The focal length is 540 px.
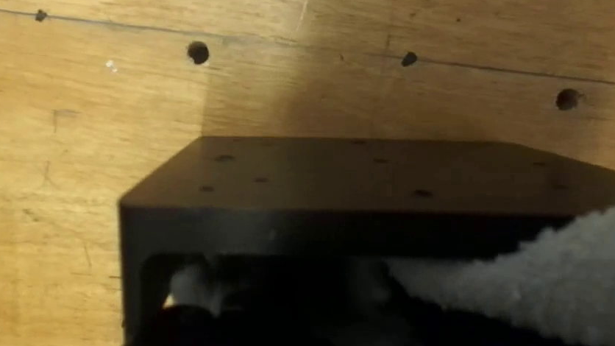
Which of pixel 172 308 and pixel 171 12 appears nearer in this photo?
pixel 172 308

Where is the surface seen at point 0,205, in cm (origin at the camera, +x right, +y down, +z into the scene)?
(-14.5, 1.5, 24.1)

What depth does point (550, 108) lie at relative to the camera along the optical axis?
24.6cm

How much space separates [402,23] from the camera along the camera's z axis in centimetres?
23.6

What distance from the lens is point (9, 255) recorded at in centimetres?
24.6

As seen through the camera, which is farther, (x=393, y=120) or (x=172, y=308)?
(x=393, y=120)

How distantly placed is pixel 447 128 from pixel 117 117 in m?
0.146

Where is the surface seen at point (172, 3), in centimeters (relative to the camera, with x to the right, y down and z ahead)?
(-5.8, -7.2, 22.9)

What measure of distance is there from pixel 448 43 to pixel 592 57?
0.060 m

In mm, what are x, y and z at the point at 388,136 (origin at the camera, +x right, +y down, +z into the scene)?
(35, -16, 245)

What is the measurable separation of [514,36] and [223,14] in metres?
0.123

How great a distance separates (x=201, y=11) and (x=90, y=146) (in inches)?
3.07

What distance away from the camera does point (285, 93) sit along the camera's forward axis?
9.41 inches

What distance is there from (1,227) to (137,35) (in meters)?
0.112

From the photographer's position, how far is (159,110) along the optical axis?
237mm

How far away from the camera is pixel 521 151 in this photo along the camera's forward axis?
0.217 metres

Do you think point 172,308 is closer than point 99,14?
Yes

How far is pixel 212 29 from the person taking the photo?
0.232m

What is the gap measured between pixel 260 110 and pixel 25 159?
111 mm

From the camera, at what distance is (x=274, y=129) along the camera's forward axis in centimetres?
24.2

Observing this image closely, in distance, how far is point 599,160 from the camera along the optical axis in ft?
0.824
